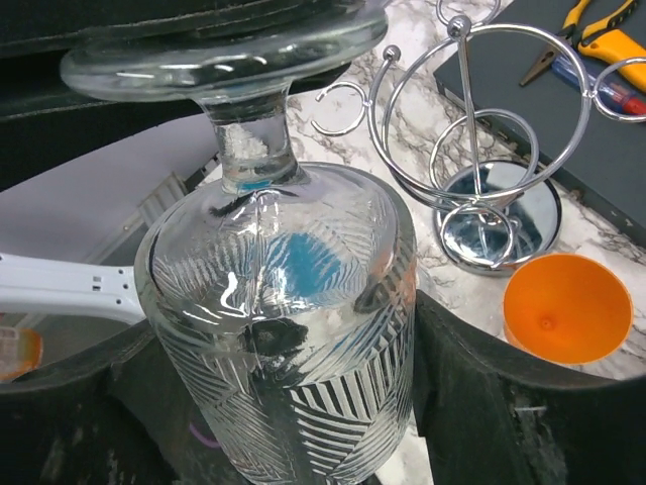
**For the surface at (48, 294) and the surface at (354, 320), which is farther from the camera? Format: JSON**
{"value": "surface at (48, 294)"}

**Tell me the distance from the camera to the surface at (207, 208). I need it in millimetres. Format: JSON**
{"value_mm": 90}

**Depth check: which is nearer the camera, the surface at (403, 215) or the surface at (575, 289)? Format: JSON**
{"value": "surface at (403, 215)"}

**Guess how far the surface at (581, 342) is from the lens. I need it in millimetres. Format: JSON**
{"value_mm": 325}

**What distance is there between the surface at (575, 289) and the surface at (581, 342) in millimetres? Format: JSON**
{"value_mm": 43}

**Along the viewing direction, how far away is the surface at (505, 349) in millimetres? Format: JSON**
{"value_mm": 85}

